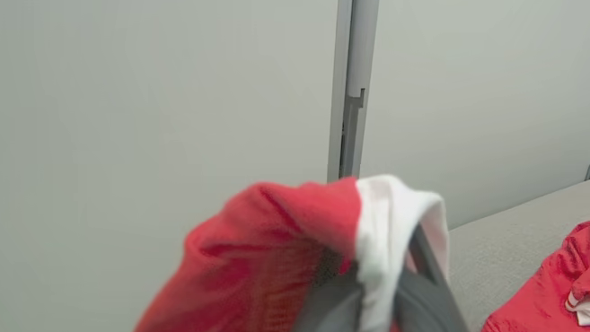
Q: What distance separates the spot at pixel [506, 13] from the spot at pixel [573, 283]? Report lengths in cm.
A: About 62.7cm.
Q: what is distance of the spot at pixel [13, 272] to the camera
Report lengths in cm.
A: About 57.1cm.
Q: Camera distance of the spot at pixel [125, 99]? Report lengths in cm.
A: About 56.4cm.
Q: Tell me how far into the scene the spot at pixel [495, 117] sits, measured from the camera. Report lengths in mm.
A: About 952mm.
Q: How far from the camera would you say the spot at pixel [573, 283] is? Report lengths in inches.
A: About 16.2in.
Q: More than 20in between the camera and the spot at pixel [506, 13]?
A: Yep.
